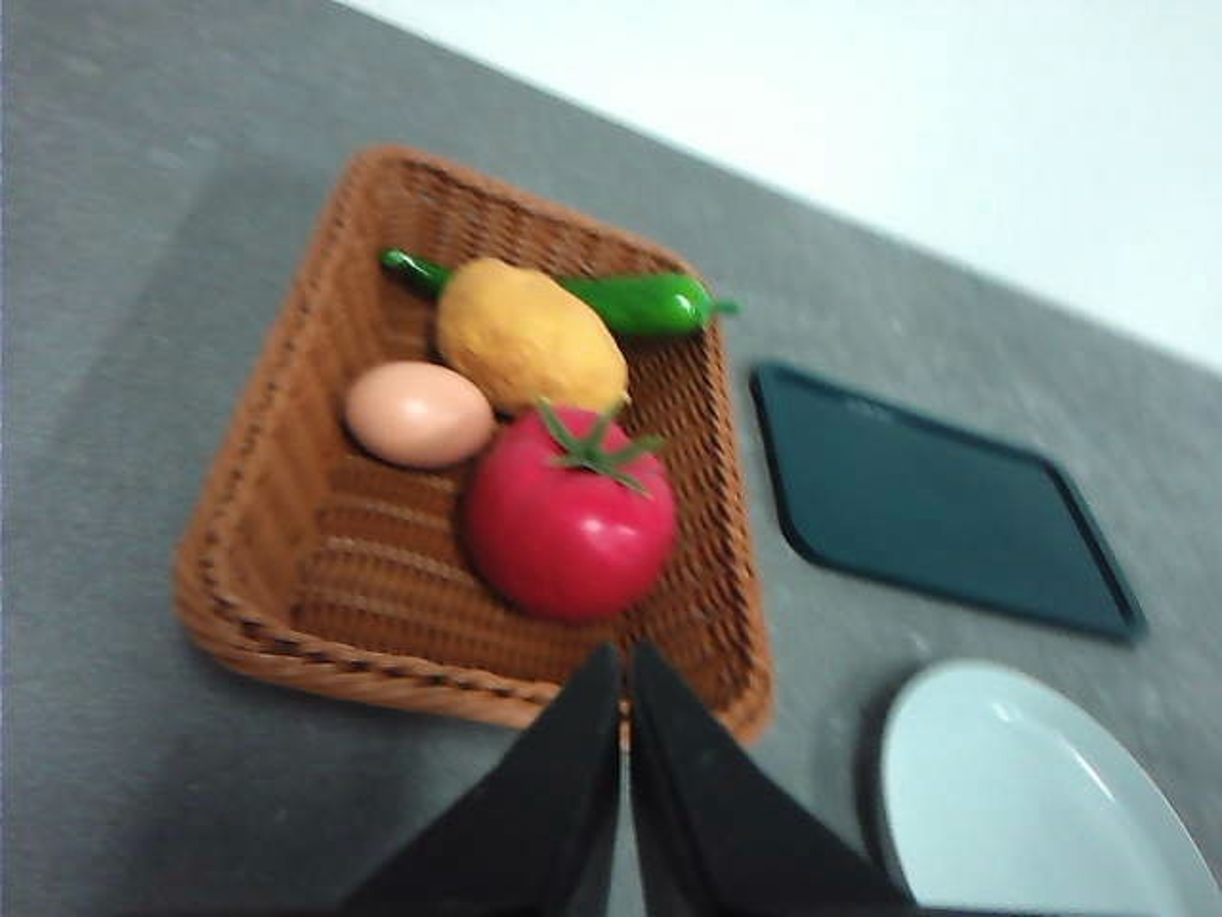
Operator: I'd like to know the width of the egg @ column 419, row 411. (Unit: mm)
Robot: I'd estimate 60mm.
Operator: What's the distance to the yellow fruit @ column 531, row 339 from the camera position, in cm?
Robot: Maybe 37.4cm.
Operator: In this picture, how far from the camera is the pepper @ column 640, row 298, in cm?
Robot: It's roughly 43.3cm from the lens.
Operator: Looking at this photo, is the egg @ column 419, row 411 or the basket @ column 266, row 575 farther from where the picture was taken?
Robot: I think the egg.
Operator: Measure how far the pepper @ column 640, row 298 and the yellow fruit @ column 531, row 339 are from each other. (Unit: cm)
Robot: Straight line: 8.1cm.
